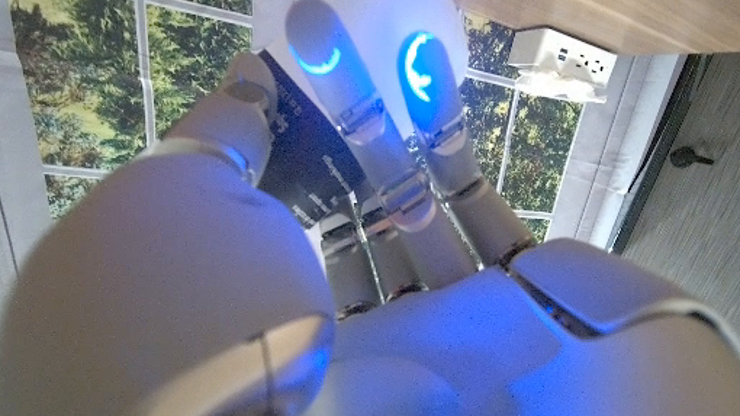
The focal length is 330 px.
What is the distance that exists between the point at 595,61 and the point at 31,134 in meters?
0.717

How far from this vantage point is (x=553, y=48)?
42.5 centimetres

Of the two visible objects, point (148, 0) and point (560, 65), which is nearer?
point (148, 0)

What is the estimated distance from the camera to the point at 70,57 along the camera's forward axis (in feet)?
1.310

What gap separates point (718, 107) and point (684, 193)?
1.046ft

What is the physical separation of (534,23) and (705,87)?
139.5 cm

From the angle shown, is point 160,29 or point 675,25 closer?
point 675,25

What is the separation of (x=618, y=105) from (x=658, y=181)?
3.961 feet

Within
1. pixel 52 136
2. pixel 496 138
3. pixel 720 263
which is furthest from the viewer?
pixel 720 263

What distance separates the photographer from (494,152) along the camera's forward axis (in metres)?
0.531

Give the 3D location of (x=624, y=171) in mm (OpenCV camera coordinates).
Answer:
(471, -62, 563)

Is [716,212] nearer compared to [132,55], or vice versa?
[132,55]

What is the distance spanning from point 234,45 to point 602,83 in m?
0.502

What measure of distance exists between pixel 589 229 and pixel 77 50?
0.819 meters

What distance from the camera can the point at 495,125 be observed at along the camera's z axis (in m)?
0.517

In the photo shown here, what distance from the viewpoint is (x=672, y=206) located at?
4.238 ft

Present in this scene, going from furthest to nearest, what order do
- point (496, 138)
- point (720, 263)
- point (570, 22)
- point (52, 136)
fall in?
point (720, 263) → point (496, 138) → point (52, 136) → point (570, 22)

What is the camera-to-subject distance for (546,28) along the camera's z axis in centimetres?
41.9

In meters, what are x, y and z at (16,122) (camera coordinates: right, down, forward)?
(-0.400, -0.089, 0.412)

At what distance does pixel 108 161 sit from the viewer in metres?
0.438

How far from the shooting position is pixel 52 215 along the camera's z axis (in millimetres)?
447

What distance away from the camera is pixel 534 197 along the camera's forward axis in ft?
1.886

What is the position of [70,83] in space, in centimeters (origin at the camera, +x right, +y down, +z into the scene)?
(-33.9, -13.0, 40.7)
